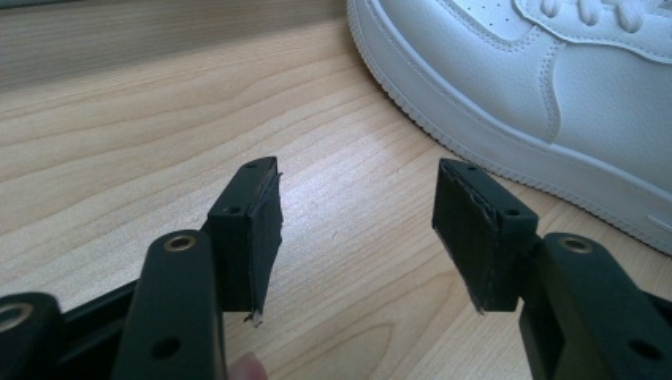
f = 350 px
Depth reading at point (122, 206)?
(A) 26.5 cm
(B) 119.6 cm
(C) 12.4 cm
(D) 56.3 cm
C
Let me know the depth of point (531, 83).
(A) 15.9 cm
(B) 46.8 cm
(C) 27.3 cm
A
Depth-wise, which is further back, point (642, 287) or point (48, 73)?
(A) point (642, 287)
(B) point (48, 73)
A
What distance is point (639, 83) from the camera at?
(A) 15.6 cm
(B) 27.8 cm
A
